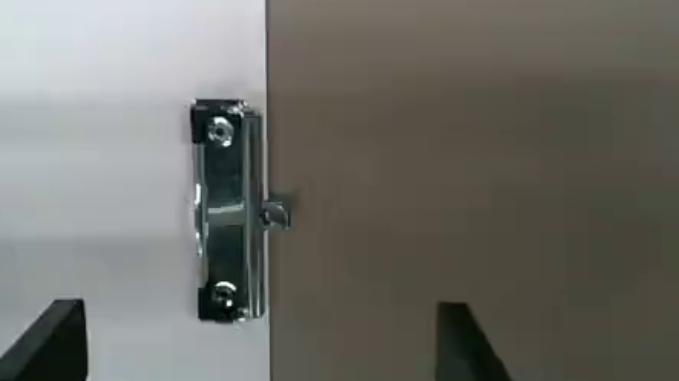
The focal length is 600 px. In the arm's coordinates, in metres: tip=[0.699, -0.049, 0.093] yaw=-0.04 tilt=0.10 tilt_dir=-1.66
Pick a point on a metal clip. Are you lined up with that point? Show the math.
Metal clip: pixel (235, 210)
Going straight down, the gripper lands at: (282, 186)
Offset right in the picture ≈ -0.020 m
Offset up in the picture ≈ -0.009 m
Picture right, in the arm's axes = (cos(yaw), sin(yaw)) = (cos(-0.04), sin(-0.04)) = (0.999, -0.040)
Picture up, in the arm's axes = (-sin(yaw), cos(yaw)) = (0.040, 0.999)
Move = offset right × picture right + offset up × picture up = -0.020 × (0.999, -0.040) + (-0.009) × (0.040, 0.999) = (-0.020, -0.008) m
New position = tip + move = (0.699, -0.049) + (-0.020, -0.008) = (0.679, -0.057) m
Distance to move = √((-0.020)² + (-0.008)²) = 0.022 m
Lined up (within 0.02 m)? 0.022 ≥ 0.02, so no
